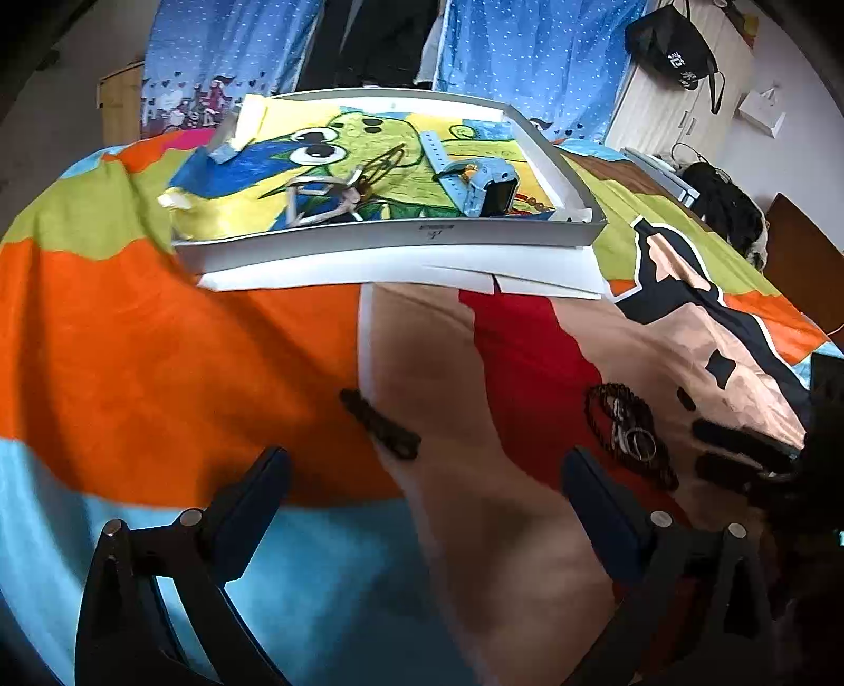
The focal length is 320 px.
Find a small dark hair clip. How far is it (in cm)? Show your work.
Location: (380, 425)
Endpoints: (339, 397), (417, 454)
Span in pixels = sqrt((417 - 339)^2 + (454 - 397)^2) = 97 px
True span: about 5.6 cm
Distance from the camera = focal length * true span / span in pixels = 320 * 5.6 / 97 = 18.5 cm
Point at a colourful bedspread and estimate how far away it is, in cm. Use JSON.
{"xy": [159, 343], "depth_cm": 14.0}
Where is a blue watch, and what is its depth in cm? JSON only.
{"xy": [475, 185], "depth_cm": 20.2}
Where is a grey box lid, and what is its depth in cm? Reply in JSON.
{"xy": [391, 232], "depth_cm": 20.3}
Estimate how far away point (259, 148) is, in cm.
25.3
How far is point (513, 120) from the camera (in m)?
0.326
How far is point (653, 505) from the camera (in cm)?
16.5
